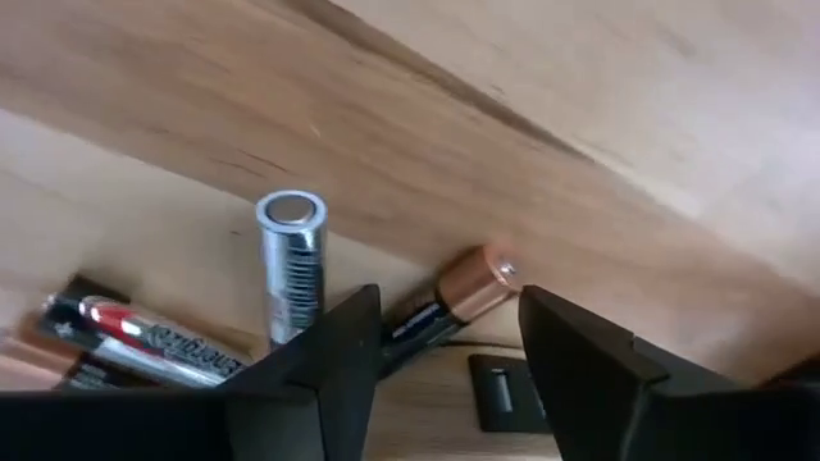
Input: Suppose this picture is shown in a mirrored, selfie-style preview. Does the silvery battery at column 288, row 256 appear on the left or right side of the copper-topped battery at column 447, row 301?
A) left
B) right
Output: B
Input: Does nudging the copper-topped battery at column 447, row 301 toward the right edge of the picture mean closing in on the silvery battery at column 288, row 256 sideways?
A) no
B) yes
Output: A
